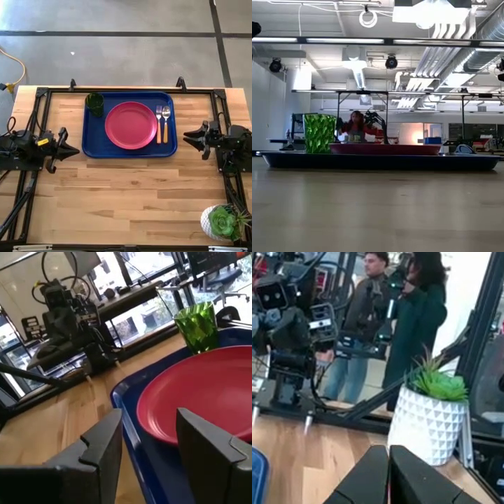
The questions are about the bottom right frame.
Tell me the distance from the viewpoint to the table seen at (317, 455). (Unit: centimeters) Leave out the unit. 59.8
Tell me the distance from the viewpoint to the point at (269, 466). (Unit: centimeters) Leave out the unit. 51.8
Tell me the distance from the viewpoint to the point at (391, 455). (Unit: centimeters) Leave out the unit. 9.8
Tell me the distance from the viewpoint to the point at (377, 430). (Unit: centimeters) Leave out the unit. 76.9
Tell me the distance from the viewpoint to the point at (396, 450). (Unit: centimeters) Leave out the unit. 10.4
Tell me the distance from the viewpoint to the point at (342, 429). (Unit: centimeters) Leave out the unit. 74.5
